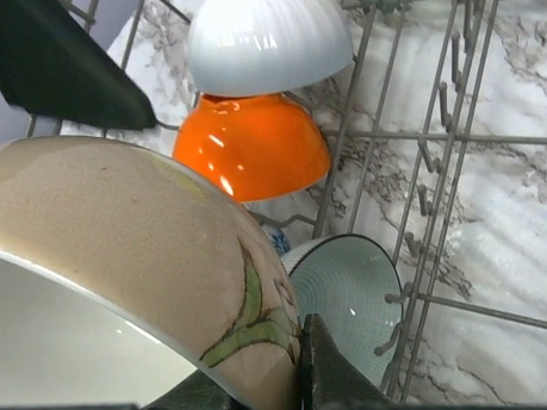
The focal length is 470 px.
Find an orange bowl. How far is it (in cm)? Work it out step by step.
Position in the image: (258, 146)
Edge pixels: (174, 149), (326, 147)
Span in pixels = √((326 - 174)² + (149 - 147)²) = 152 px
Actual span ≈ 10.6 cm
Depth = focal length × actual span / span in pixels = 470 × 10.6 / 152 = 32.8 cm
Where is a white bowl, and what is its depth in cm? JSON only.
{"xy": [271, 32], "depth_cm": 28.7}
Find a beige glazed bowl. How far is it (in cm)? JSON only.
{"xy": [93, 273], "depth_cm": 7.2}
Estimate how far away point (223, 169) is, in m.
0.299
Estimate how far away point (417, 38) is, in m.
0.380
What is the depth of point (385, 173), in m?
0.375
